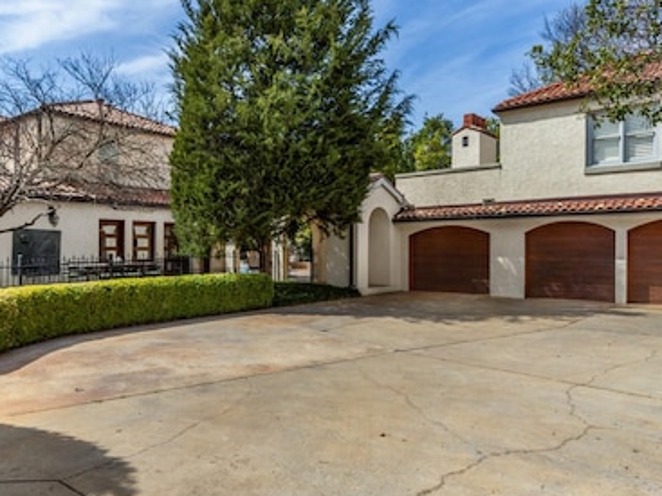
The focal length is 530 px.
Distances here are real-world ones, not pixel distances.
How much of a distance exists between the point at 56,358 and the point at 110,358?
85 centimetres

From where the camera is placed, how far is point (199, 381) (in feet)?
22.2

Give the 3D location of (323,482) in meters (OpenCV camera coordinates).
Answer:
(-0.05, 1.68, 3.85)

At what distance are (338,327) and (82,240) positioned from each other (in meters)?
13.4

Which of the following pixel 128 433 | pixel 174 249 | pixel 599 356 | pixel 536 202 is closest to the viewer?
pixel 128 433

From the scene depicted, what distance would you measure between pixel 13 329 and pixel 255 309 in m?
6.61

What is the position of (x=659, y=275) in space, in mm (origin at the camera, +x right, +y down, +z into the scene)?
(9270, 755, 14977)

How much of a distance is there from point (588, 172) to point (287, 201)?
959 centimetres

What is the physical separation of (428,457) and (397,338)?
565 cm

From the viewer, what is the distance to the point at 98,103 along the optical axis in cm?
1560

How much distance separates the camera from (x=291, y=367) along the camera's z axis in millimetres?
7576

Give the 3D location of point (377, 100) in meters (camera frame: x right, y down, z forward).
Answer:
(1.39, -4.36, 15.50)

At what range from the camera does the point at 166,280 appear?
40.6ft

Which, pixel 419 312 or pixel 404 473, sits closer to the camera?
pixel 404 473

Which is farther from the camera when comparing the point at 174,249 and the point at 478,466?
the point at 174,249

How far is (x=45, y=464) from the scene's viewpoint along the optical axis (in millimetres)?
4186

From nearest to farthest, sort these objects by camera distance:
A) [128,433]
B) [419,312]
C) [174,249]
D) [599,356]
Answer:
[128,433], [599,356], [419,312], [174,249]

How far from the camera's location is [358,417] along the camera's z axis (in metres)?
5.31

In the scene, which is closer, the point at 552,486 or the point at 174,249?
the point at 552,486

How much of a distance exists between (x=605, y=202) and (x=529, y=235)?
243 centimetres

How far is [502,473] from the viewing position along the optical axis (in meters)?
3.99

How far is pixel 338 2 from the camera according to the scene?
1513 cm

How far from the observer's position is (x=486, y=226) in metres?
17.9
